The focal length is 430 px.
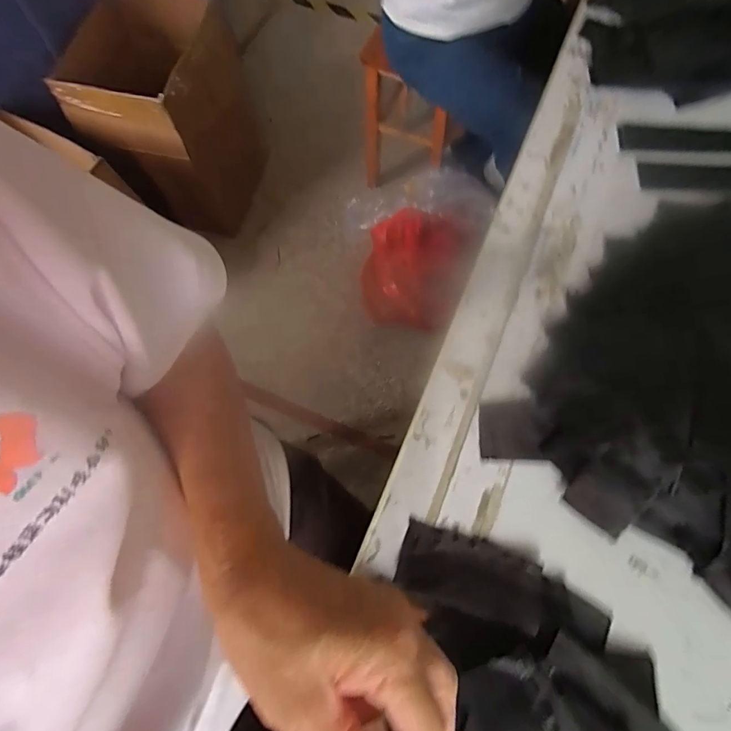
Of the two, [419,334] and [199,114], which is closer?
[199,114]

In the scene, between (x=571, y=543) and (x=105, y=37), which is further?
(x=105, y=37)

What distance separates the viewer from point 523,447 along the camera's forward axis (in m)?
0.395

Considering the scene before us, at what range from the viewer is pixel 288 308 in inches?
52.83

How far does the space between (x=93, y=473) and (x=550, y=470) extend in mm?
348

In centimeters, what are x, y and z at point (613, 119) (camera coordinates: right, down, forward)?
(31.5, -31.2, 52.6)

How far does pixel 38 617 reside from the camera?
0.162 meters

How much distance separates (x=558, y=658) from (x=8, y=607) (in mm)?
350

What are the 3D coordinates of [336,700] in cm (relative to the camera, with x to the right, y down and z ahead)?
(-1.1, 13.4, 18.0)

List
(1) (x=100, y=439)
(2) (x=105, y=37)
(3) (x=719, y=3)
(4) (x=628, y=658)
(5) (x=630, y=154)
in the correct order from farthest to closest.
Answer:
(2) (x=105, y=37), (3) (x=719, y=3), (5) (x=630, y=154), (4) (x=628, y=658), (1) (x=100, y=439)

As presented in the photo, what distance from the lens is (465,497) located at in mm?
391

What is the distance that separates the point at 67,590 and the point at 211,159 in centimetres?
116.3

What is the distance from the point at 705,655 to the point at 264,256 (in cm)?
132.7

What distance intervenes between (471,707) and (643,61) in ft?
2.411

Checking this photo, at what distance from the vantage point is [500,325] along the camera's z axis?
0.440m

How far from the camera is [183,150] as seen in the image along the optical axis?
3.515 feet

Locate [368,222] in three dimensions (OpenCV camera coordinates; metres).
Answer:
(0.010, -0.385, 1.147)

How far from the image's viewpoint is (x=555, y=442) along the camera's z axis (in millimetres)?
386

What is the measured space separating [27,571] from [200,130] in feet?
3.619

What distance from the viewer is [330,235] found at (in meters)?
1.399

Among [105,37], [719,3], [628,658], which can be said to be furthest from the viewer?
[105,37]

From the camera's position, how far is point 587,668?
0.334 meters
